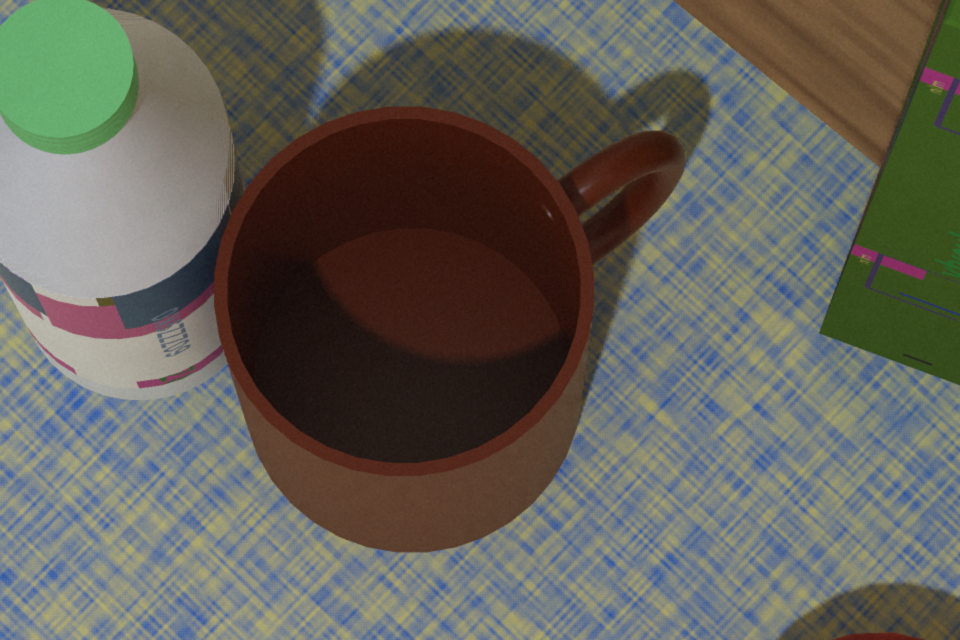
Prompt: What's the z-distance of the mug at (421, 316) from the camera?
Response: ~93.8 cm

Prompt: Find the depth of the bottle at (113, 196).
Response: ~79.1 cm

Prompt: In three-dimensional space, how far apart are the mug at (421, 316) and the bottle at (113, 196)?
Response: ~16.2 cm

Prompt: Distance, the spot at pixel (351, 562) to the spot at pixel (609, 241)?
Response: ~10.2 cm

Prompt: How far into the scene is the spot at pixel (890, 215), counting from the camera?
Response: ~81.8 cm

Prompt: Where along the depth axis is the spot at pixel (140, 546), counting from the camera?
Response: ~92.9 cm

